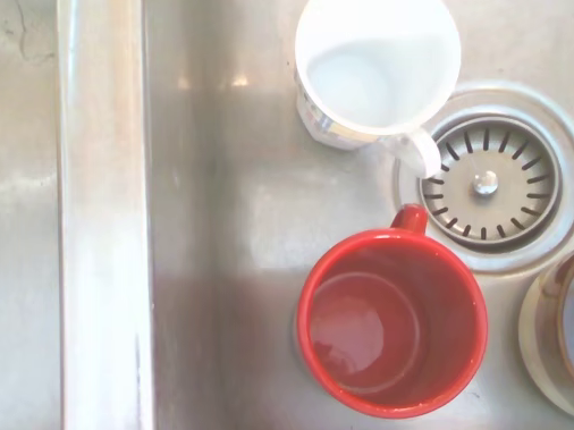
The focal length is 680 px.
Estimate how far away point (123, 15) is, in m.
0.232
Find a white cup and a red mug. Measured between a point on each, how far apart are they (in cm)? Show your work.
White cup: pixel (377, 66), depth ≈ 41.6 cm
Red mug: pixel (391, 325), depth ≈ 42.6 cm
Offset in the image plane ≈ 15.9 cm
Depth offset = 42.6 - 41.6 = 1.0 cm
Straight-line distance = sqrt(offset in the image plane^2 + depth offset^2) = sqrt(15.9^2 + 1.0^2) = 15.9 cm
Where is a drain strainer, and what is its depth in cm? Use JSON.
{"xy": [488, 183], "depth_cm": 43.3}
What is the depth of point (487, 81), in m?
0.437
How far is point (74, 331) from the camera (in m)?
0.225
